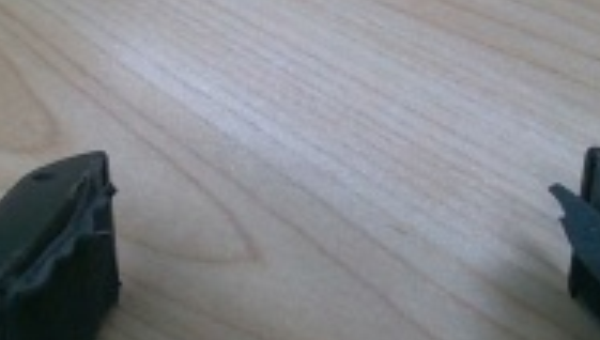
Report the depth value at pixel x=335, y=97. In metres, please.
~0.122 m.
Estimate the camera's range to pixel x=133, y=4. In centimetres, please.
~13.1 cm.
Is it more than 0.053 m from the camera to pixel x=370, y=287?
Yes.
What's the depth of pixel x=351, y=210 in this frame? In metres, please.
~0.112 m.
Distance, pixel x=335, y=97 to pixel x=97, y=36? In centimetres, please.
~4.6 cm.
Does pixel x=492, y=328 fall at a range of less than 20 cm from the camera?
Yes.
